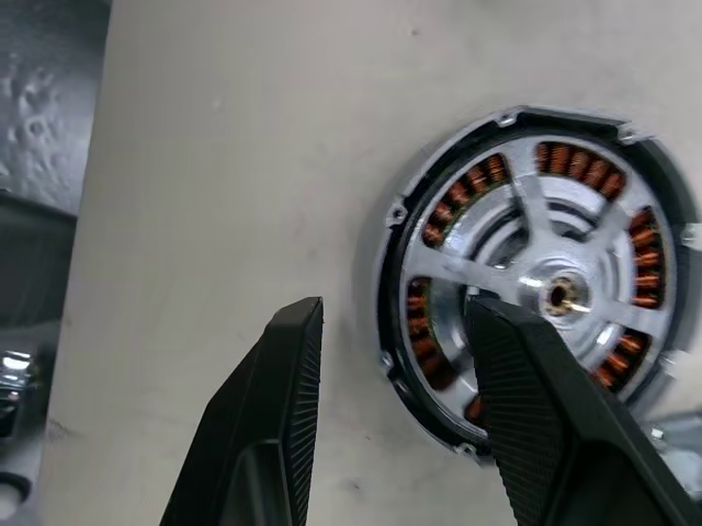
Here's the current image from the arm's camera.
Please tell me the depth of the motor housing at [528, 296] as seen from the camera. No need to be exact. 12 centimeters or so.
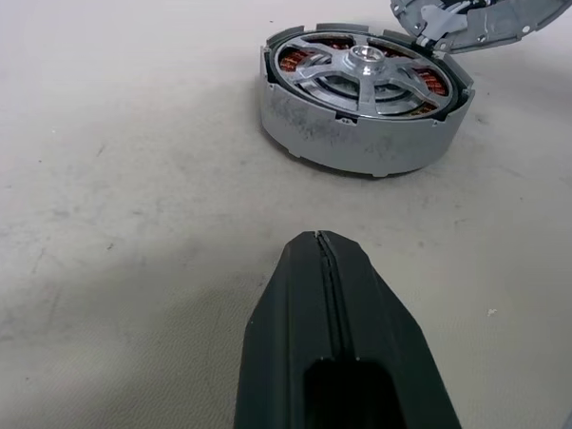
Please tell me the depth of the housing at [365, 97] as seen from the camera. No need to be exact. 15 centimeters or so.
